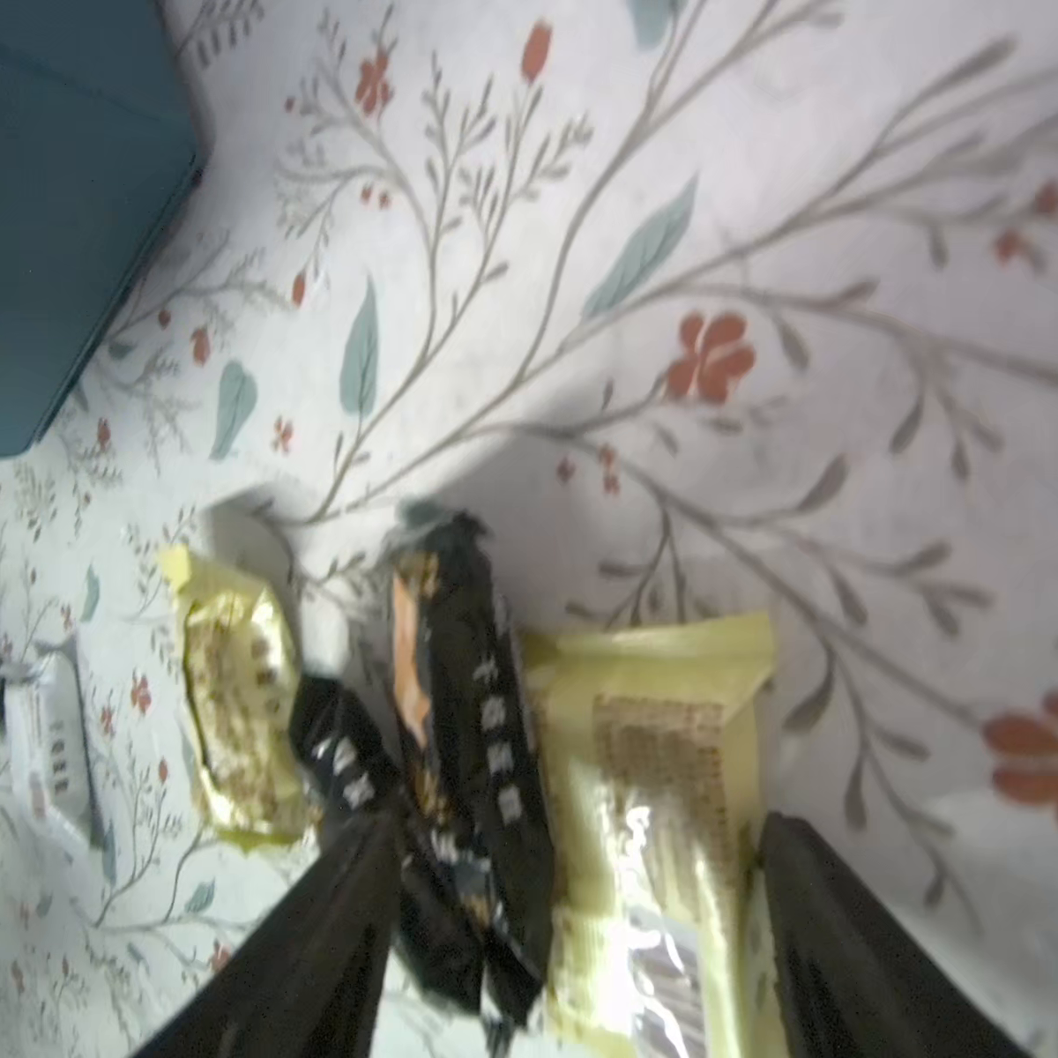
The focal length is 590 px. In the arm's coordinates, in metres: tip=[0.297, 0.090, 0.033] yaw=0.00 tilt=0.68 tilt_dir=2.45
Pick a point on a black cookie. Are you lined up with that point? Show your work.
Black cookie: at (480, 733)
Going straight down, the gripper lands at: (593, 842)
Offset right in the picture ≈ -0.016 m
Offset up in the picture ≈ 0.018 m
Picture right, in the arm's axes = (cos(yaw), sin(yaw)) = (cos(0.00), sin(0.00)) = (1.000, 0.000)
Picture up, in the arm's axes = (-sin(yaw), cos(yaw)) = (0.000, 1.000)
Move = offset right × picture right + offset up × picture up = -0.016 × (1.000, 0.000) + 0.018 × (0.000, 1.000) = (-0.016, 0.018) m
New position = tip + move = (0.297, 0.090) + (-0.016, 0.018) = (0.281, 0.108) m
Distance to move = √((-0.016)² + 0.018²) = 0.024 m
Lined up (within 0.02 m)? 0.024 ≥ 0.02, so no
